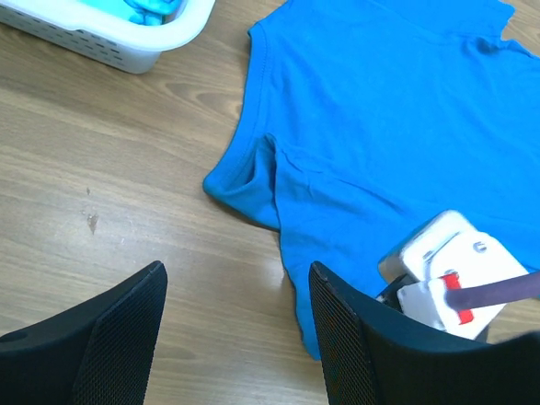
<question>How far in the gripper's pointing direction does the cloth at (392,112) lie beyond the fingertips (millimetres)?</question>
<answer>242</answer>
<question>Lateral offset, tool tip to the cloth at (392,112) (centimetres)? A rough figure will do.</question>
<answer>right: 15</answer>
